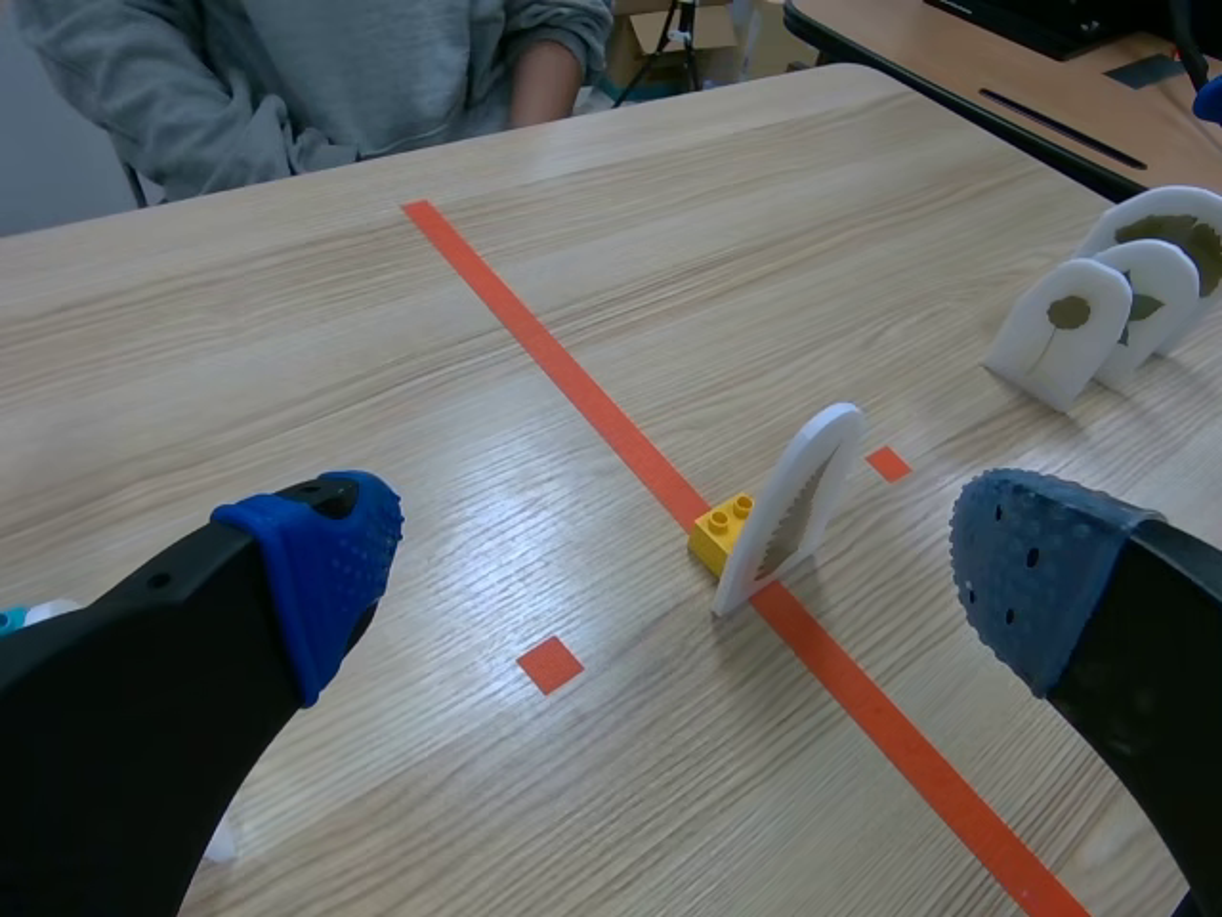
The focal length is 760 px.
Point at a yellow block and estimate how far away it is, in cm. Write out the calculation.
Location: (715, 533)
Edge pixels: (702, 561), (731, 499)
Size in pixels = sqrt((731 - 702)**2 + (561 - 499)**2) = 68 px
Actual size ~ 3.2 cm
Depth = focal length * actual size / size in pixels = 760 * 3.2 / 68 = 35.8 cm
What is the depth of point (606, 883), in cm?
25.9
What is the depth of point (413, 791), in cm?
26.9
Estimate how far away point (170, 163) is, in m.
0.65
